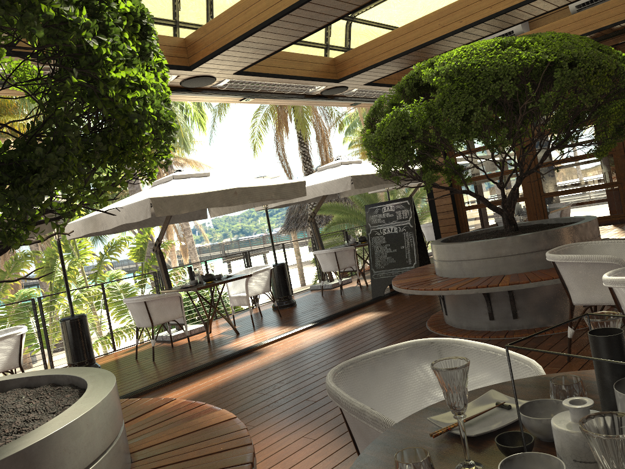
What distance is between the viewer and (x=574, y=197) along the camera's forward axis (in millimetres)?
7772

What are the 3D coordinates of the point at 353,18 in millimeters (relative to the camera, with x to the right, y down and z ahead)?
(538, -2691, 7068)

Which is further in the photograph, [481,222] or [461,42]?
[481,222]

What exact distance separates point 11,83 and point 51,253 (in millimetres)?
9764

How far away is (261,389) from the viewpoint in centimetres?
455

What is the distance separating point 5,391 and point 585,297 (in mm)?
3490

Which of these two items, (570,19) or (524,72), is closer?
(524,72)

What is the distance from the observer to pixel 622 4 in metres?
6.52

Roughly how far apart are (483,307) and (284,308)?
4236 millimetres

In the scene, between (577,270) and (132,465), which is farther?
(577,270)

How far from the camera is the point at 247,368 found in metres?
5.33

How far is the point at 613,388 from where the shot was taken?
1052mm

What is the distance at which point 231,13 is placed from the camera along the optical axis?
4.75 m

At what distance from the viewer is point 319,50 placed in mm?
6854

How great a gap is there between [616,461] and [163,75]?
1.99 m

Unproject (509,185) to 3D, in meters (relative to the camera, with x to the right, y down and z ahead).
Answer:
(3.06, -0.59, 8.40)

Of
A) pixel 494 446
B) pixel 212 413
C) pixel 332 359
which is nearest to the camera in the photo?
pixel 494 446

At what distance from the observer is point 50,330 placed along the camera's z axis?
37.5ft

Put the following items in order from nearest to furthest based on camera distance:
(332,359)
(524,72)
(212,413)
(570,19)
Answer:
(212,413) < (524,72) < (332,359) < (570,19)

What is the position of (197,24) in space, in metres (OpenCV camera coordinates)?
(-1.16, -2.02, 5.46)

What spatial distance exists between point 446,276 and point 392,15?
3.96 meters

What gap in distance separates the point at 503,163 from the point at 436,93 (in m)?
1.28

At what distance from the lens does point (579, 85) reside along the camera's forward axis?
13.7 ft
